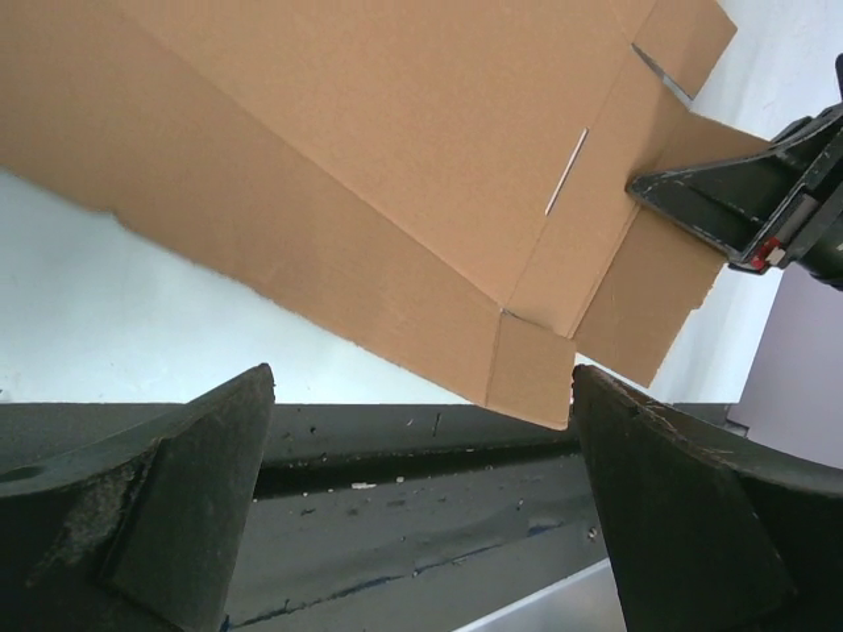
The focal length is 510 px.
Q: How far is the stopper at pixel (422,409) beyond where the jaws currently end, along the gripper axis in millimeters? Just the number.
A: Not visible
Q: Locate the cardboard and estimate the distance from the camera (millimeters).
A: (397,146), 217 millimeters
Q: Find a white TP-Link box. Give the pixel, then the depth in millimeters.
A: No white TP-Link box visible
